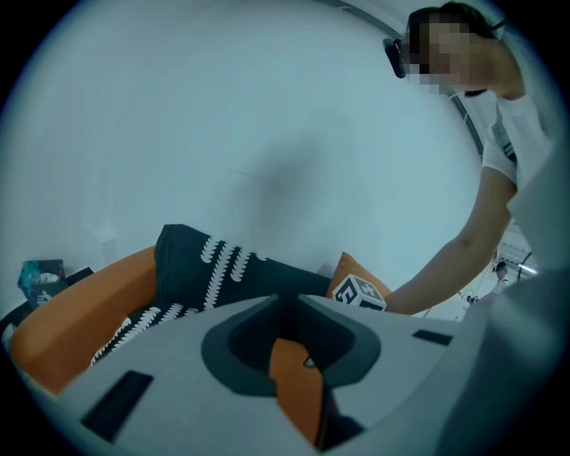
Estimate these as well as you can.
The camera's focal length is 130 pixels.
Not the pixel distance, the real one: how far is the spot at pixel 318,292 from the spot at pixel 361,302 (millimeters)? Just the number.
383

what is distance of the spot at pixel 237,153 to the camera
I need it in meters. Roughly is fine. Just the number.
0.48

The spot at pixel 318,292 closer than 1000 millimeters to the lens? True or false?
True

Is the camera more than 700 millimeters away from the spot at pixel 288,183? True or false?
False

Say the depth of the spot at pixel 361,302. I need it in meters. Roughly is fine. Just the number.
0.19

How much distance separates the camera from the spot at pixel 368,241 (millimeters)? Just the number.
608

